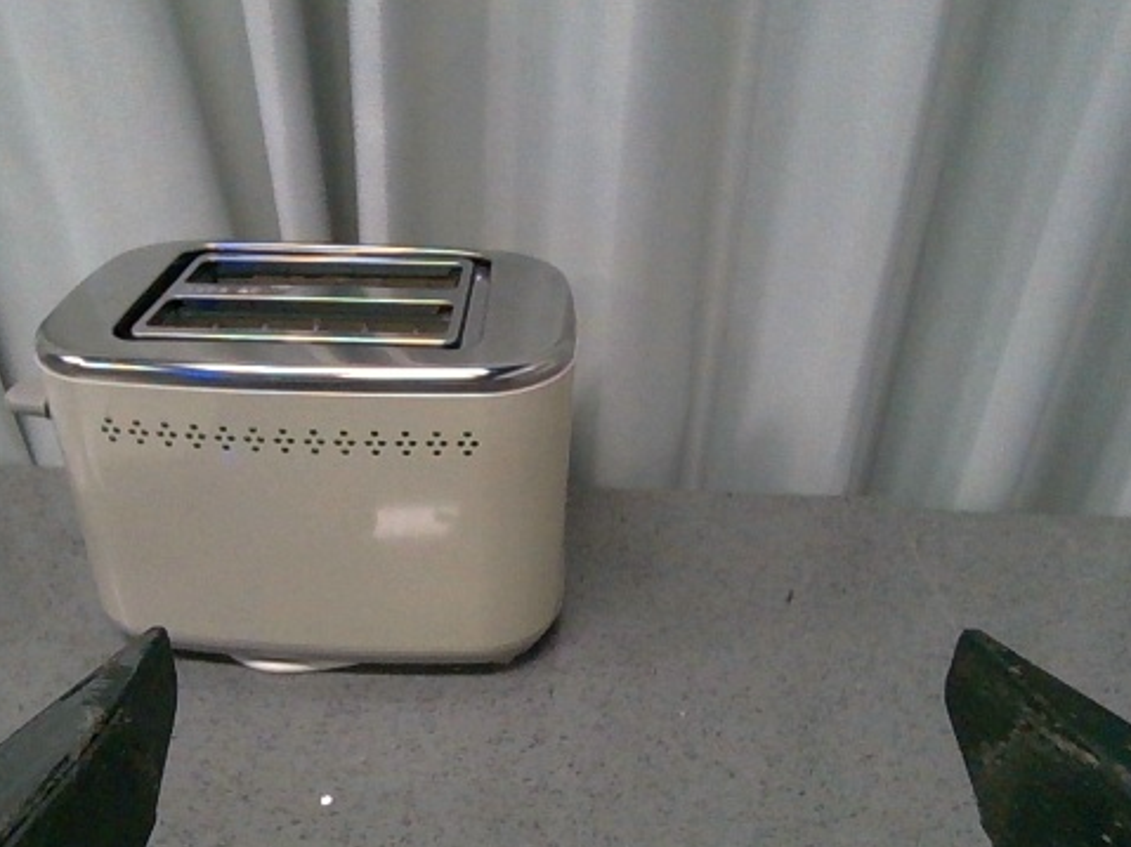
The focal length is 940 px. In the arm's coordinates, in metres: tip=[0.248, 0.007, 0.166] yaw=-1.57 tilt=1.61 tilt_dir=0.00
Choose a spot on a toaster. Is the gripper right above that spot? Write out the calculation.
Toaster: pixel (312, 432)
Going straight down, the gripper lands: below the image
Error right in the image ≈ -0.078 m
Error up in the image ≈ 0.287 m
Image right, in the arm's axes = (cos(yaw), sin(yaw)) = (cos(-1.57), sin(-1.57)) = (0.001, -1.000)
Image up, in the arm's axes = (-sin(yaw), cos(yaw)) = (1.000, 0.001)
Move = error right × image right + error up × image up = -0.078 × (0.001, -1.000) + 0.287 × (1.000, 0.001) = (0.287, 0.078) m
Goal = tip + move = (0.248, 0.007) + (0.287, 0.078) = (0.535, 0.085) m
Distance to move = √(0.287² + 0.078²) = 0.297 m
Lined up (within 0.02 m)? 0.297 ≥ 0.02, so no
